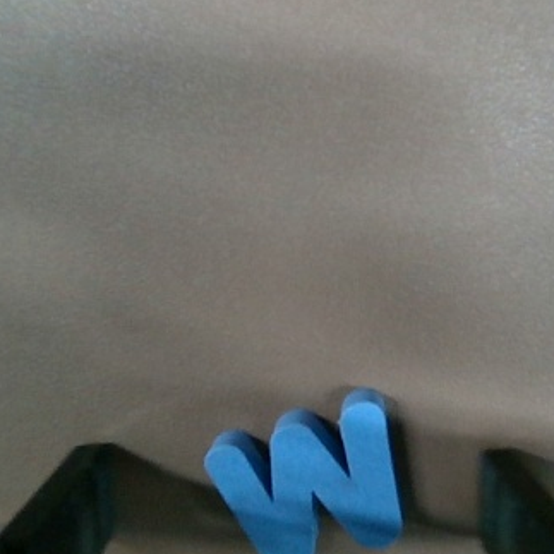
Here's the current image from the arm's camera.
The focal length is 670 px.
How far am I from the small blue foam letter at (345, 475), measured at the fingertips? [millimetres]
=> roughly 30 millimetres
